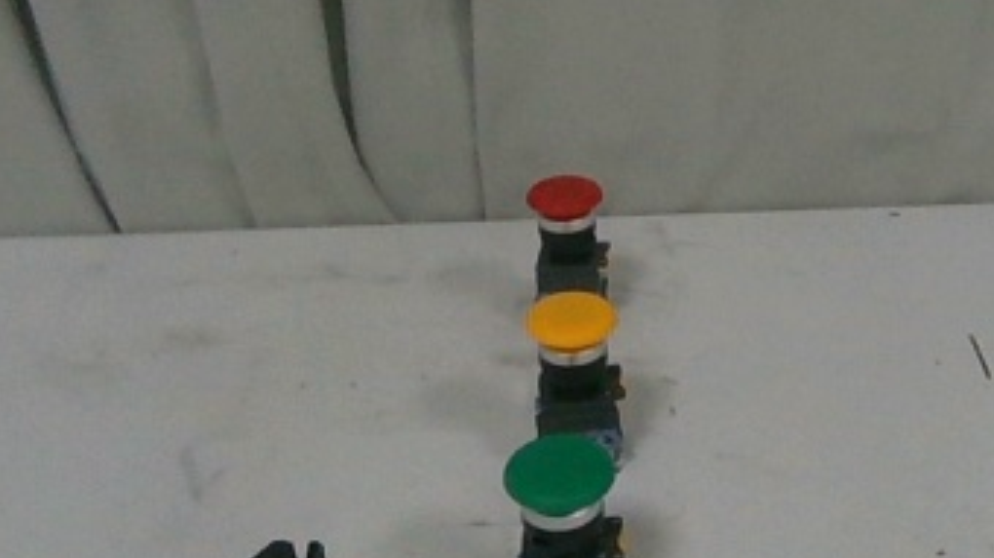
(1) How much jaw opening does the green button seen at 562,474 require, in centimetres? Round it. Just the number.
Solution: 4
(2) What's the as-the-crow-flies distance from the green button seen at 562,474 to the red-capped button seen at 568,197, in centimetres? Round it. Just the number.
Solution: 21
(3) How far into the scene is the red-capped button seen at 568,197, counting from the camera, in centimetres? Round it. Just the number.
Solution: 58
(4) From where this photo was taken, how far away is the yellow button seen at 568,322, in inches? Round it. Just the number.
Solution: 19
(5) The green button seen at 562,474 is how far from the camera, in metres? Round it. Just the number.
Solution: 0.40
